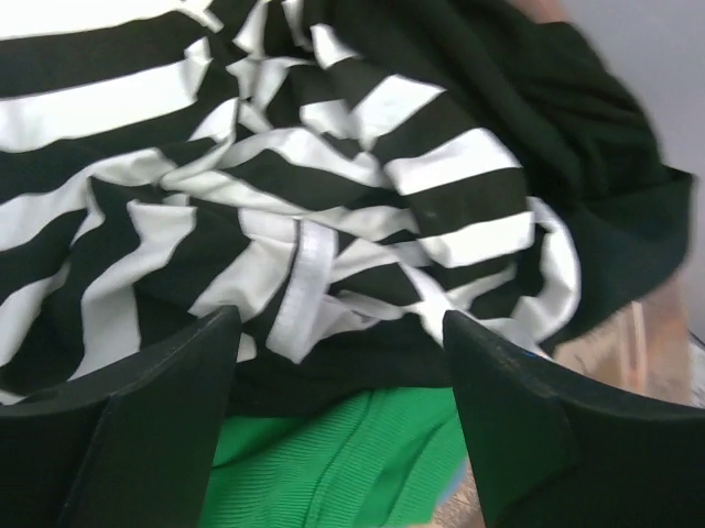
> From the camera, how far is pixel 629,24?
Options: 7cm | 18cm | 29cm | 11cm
18cm
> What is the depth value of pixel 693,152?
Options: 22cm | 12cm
22cm
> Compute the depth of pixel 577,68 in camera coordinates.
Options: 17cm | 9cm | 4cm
17cm
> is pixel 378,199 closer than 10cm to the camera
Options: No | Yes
No
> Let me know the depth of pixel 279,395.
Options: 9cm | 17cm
17cm
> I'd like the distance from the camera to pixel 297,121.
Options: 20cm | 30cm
20cm
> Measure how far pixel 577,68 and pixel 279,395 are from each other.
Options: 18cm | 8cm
18cm
